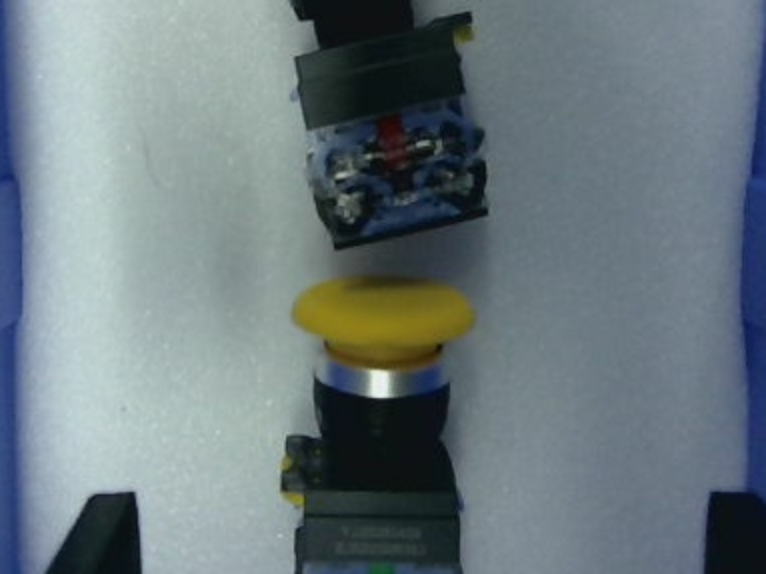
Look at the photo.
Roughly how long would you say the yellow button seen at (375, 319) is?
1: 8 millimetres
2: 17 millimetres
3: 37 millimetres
3
